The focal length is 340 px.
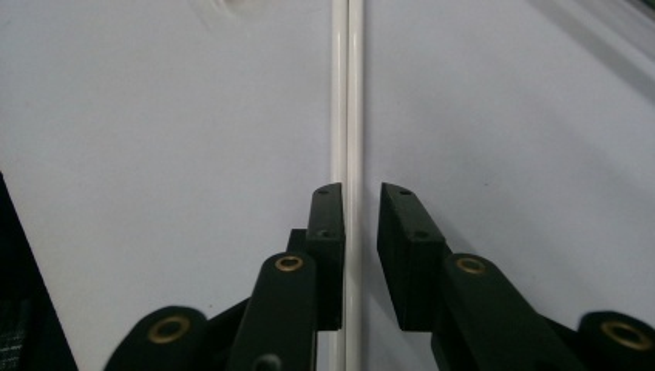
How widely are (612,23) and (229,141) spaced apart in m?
0.16

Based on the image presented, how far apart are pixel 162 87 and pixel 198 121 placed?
0.03 meters

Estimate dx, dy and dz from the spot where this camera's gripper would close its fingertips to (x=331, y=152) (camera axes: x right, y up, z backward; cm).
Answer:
(-0.7, 2.0, -2.1)

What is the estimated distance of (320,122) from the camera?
0.14 metres

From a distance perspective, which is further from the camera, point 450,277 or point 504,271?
point 504,271

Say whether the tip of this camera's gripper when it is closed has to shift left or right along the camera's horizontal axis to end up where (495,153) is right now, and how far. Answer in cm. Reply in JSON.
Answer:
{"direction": "right", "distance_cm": 5.4}

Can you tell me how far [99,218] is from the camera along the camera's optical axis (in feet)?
0.45

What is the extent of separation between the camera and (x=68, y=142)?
153 millimetres

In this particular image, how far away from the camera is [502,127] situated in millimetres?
127

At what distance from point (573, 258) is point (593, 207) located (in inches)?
0.78

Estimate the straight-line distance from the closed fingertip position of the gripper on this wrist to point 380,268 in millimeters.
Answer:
23

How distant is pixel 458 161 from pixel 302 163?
6.0cm

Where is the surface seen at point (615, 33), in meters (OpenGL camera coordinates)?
(0.115, 0.061, -0.133)

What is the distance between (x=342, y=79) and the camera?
144 mm

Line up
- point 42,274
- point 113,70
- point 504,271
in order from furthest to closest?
point 113,70 → point 42,274 → point 504,271

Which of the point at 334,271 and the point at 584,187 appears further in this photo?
the point at 584,187

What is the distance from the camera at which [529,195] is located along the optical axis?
0.388ft

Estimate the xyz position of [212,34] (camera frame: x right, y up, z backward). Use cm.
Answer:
(-5.6, 7.3, -16.2)

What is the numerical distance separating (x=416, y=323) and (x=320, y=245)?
2.6cm

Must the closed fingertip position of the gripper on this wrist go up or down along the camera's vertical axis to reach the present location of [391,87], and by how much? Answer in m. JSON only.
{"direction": "up", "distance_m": 0.047}

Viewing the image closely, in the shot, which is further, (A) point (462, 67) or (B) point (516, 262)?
(A) point (462, 67)

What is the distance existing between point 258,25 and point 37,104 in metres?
0.11

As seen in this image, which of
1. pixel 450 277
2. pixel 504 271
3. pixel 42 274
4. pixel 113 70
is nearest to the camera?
pixel 450 277

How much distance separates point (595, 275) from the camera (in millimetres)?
108

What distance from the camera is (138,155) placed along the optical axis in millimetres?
146

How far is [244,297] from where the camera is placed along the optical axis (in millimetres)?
117

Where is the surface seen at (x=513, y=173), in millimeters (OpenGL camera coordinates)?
(68, 4, -121)
